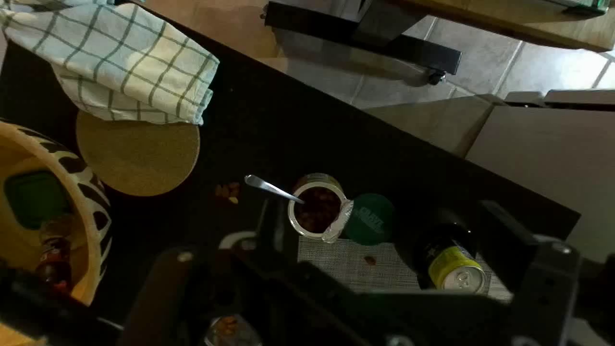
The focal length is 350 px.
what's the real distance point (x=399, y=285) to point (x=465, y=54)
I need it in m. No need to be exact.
0.94 m
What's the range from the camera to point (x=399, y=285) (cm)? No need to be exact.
59 cm
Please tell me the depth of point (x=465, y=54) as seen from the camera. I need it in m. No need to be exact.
1.21 m
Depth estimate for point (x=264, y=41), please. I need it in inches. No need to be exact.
47 in
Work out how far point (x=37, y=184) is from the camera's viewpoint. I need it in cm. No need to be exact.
53 cm
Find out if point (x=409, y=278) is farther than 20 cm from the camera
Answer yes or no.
yes
